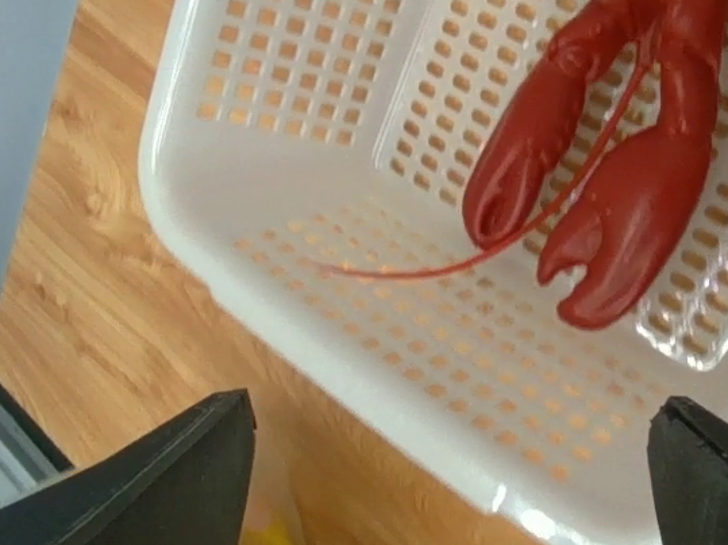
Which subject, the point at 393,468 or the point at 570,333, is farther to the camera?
the point at 393,468

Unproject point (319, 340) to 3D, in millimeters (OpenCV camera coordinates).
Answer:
(-15, 24, 312)

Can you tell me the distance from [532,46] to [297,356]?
0.16 m

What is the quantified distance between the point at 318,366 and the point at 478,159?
0.13 meters

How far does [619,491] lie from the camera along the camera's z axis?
0.868ft

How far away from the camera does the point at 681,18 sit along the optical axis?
0.29 metres

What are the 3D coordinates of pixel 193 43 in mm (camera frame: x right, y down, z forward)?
(-64, -88, 348)

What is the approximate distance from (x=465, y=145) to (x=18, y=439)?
0.43 metres

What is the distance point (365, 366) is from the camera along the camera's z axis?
0.990 feet

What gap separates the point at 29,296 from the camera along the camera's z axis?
0.61 meters

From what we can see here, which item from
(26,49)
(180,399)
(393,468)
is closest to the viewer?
(393,468)

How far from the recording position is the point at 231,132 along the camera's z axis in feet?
1.22

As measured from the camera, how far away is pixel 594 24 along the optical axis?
12.82 inches

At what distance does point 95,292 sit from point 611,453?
0.38 metres

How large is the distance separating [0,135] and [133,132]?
145 millimetres

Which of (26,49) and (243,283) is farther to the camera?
(26,49)

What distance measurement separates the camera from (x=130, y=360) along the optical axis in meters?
0.55

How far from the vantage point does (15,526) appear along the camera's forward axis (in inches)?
3.58

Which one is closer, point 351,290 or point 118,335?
point 351,290

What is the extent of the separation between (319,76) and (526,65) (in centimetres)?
8.9

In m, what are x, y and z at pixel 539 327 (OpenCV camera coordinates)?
(0.072, 0.022, 0.348)

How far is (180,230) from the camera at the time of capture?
35.2cm

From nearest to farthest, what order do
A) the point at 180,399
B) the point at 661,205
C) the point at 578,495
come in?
the point at 578,495
the point at 661,205
the point at 180,399
